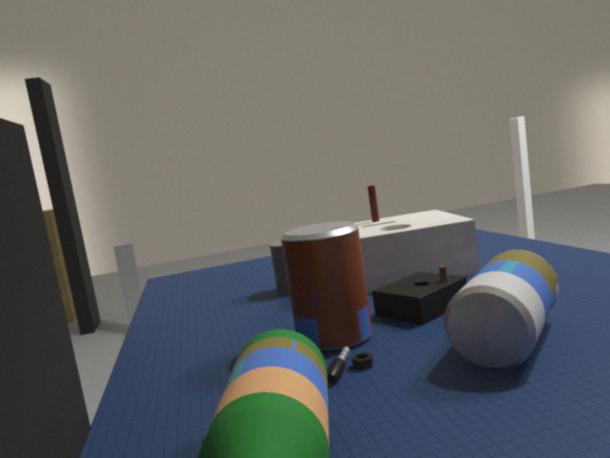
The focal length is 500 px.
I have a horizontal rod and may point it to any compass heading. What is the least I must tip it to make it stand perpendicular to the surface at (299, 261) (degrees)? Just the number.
0
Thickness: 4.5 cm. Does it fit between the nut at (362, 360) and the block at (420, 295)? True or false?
true
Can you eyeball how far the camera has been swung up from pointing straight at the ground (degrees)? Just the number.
82
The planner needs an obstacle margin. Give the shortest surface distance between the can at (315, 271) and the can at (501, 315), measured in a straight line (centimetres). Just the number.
8.5
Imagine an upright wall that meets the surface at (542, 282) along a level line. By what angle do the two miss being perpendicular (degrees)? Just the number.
60
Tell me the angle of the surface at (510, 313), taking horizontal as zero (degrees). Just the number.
90
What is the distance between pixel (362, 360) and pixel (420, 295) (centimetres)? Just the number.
11.4
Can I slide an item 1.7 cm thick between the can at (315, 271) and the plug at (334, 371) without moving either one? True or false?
false
